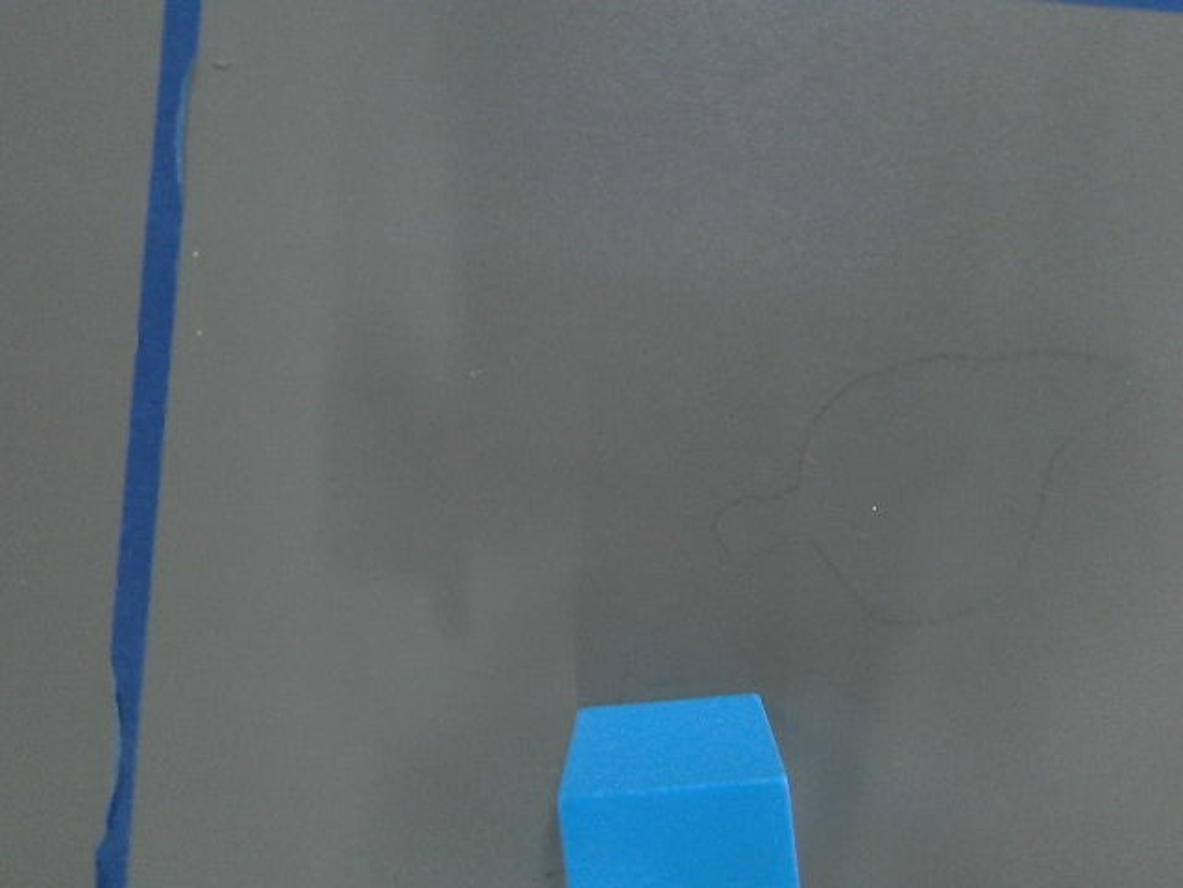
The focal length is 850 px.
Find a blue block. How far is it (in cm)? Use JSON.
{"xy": [675, 787], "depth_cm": 17.2}
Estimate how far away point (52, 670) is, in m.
0.238
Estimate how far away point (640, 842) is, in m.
0.172
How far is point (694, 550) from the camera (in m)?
0.224
